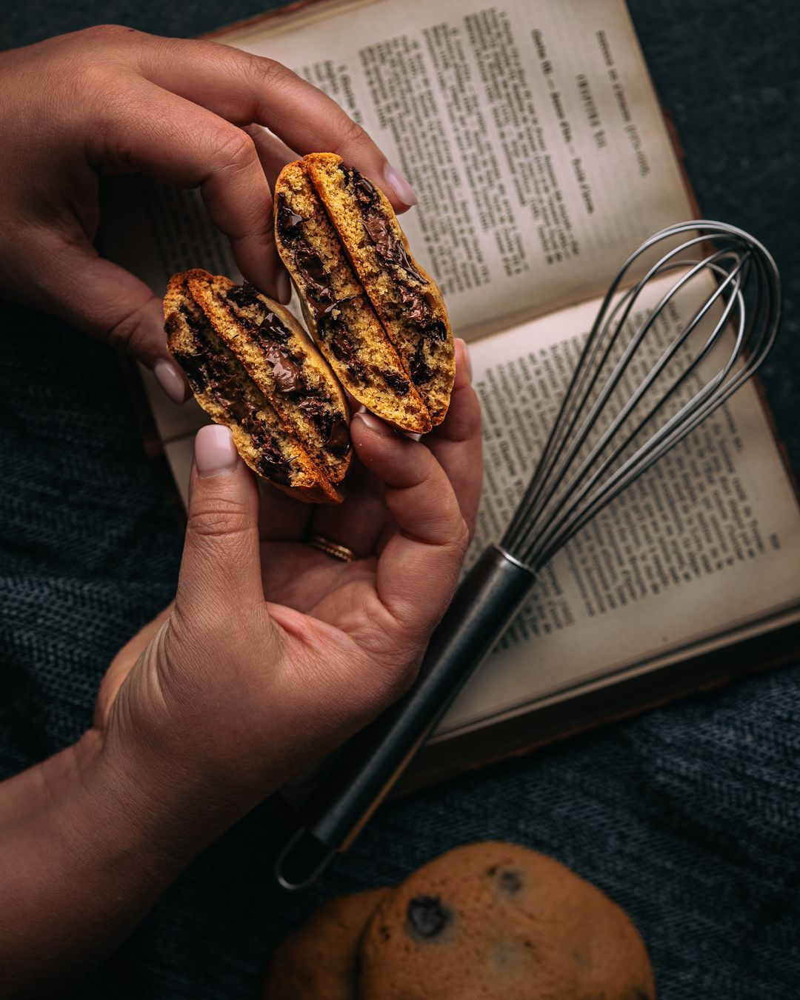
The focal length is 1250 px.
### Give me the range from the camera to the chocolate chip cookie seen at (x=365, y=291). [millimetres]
roughly 325 mm

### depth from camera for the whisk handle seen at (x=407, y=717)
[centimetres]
roughly 38.1 cm

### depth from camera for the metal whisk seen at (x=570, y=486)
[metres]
roughly 0.387 m

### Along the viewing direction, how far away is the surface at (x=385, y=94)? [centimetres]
roughly 40.0 cm

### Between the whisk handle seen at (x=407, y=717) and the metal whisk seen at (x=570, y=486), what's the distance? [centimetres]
roughly 8.7 cm

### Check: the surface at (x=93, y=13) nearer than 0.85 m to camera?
yes

